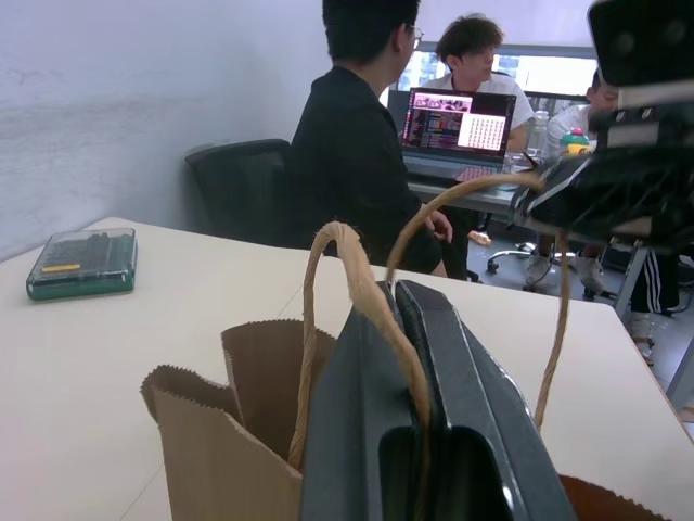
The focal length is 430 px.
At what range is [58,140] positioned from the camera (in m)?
0.795

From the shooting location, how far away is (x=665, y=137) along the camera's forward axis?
174 mm

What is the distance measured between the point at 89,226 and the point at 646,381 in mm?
991

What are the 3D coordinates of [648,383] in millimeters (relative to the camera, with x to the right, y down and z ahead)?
(331, 132, 464)

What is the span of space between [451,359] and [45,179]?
36.77 inches

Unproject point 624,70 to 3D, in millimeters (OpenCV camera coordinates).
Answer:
(121, -84, 184)

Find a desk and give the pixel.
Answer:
(484,199)

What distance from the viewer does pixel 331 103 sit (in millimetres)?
890

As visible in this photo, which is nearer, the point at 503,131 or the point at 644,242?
the point at 644,242

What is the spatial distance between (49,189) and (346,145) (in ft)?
1.878

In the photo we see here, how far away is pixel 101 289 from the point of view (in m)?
0.575

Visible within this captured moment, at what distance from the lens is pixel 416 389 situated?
6.1 centimetres

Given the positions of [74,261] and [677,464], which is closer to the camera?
[677,464]

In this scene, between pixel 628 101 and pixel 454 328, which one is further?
pixel 628 101

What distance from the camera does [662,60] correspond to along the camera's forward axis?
0.577ft

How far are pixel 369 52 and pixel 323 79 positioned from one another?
113mm

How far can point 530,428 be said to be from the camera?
0.060m

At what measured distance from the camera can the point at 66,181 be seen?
82.3 cm
